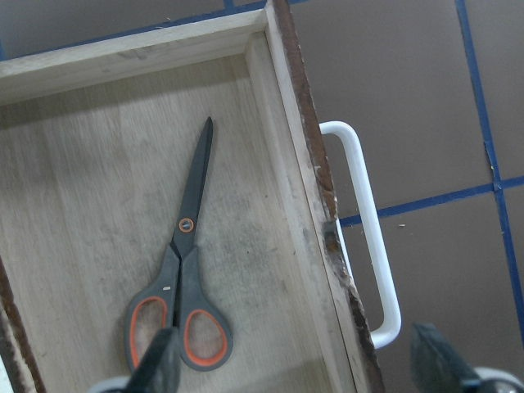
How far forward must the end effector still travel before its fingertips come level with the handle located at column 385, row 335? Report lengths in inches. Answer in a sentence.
The forward offset of the handle located at column 385, row 335 from the gripper's fingertips along the gripper's pointing direction is 4.2in.
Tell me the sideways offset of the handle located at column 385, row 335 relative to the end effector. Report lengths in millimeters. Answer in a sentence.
To line the gripper up with the handle located at column 385, row 335, it needs to move 74mm to the right.
